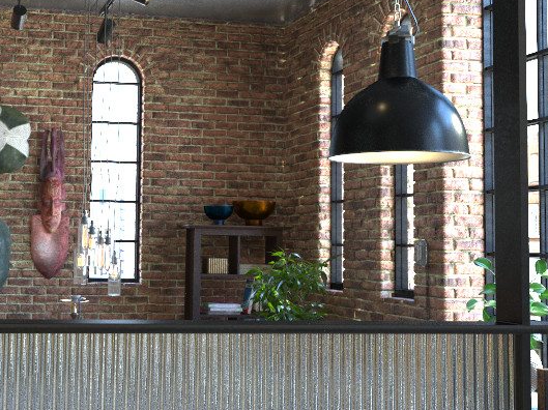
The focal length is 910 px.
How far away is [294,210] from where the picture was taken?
23.7 feet

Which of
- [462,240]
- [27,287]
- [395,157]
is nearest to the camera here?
[395,157]

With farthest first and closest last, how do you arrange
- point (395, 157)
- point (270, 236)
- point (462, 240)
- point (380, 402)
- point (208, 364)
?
point (270, 236)
point (462, 240)
point (395, 157)
point (380, 402)
point (208, 364)

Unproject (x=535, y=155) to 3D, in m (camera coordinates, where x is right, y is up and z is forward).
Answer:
(1.31, 0.26, 5.02)

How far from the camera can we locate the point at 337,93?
6.87m

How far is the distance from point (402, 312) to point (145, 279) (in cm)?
220

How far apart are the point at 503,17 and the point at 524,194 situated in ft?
0.71

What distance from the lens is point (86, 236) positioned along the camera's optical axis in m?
5.21

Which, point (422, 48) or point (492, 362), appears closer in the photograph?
point (492, 362)

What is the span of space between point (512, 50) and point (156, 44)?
20.3 feet

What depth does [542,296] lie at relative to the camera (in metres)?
4.77

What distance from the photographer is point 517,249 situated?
44.7 inches

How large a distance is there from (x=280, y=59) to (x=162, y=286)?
6.77ft

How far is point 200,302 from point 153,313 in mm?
380

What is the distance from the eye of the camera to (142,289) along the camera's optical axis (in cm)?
700

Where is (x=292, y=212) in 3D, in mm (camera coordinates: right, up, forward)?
(136, -59, 7232)

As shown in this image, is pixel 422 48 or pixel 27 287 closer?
pixel 422 48

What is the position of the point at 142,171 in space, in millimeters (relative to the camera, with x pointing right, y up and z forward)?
(-1012, 260, 7052)

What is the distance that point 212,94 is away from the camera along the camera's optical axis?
7260mm

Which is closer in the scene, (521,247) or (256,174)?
(521,247)

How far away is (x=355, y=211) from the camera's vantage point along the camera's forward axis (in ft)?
20.4

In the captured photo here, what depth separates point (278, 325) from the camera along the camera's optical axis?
1.02m

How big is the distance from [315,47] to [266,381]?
6.03 meters
